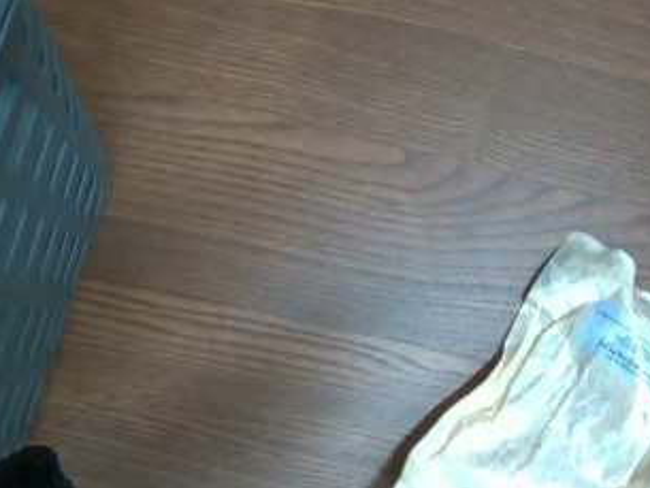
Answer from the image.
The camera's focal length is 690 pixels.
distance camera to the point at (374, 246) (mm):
444
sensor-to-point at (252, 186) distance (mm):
448
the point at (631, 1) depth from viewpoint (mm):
472
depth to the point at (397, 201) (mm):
449
